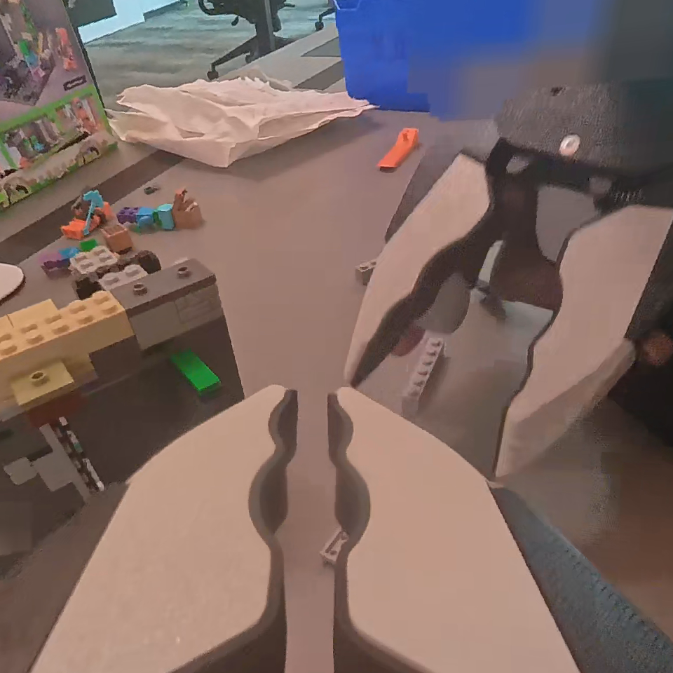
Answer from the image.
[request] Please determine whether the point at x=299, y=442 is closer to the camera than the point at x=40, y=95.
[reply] yes
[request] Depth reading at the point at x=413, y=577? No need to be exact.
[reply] about 7 cm
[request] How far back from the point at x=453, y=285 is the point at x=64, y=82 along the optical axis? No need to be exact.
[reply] about 34 cm
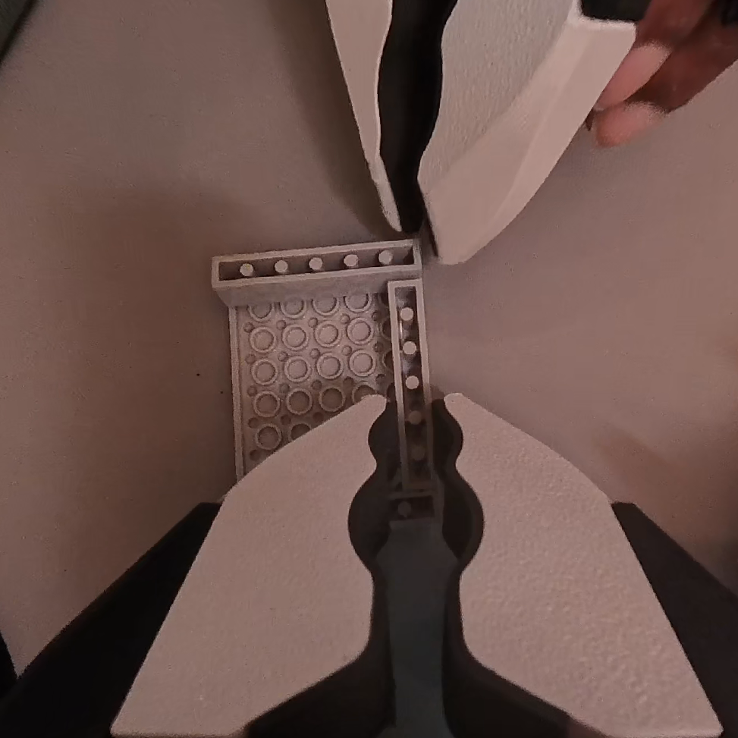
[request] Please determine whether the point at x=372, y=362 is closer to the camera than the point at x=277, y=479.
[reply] no
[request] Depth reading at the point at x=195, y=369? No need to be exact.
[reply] about 16 cm
